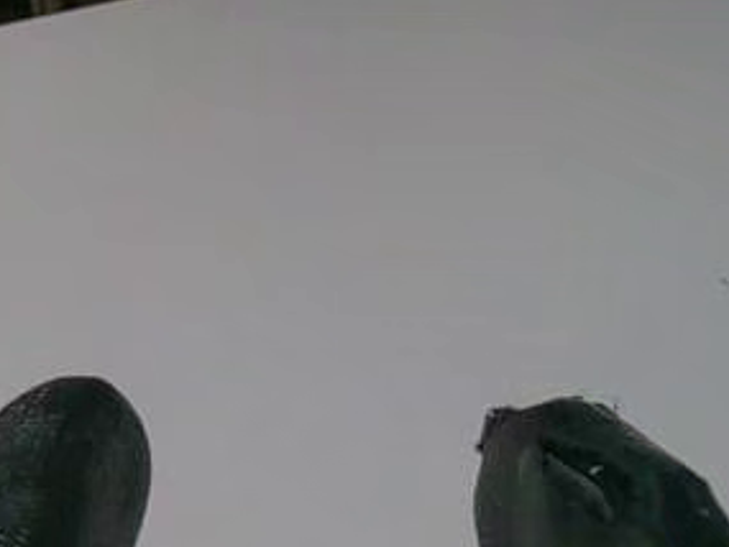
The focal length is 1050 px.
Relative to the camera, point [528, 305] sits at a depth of 0.374 m.
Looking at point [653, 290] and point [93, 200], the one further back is point [93, 200].
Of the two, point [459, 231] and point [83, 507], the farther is point [459, 231].
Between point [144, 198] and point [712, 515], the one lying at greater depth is point [144, 198].
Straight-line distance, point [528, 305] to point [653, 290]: 0.046 m.
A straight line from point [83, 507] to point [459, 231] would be 0.353 m long.
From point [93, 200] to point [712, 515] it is 0.399 m.
